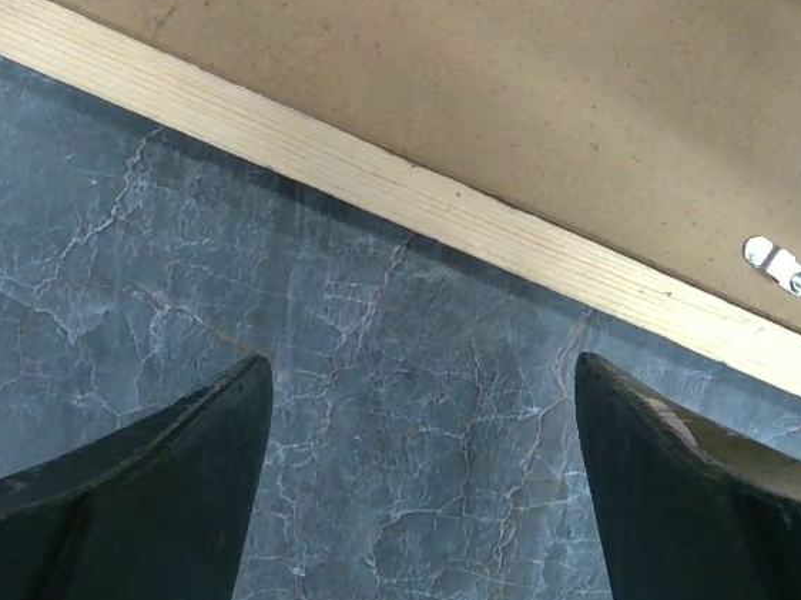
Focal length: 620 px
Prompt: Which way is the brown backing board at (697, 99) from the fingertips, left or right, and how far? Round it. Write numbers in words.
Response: Right: three inches

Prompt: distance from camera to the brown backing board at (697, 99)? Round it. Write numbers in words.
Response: Six inches

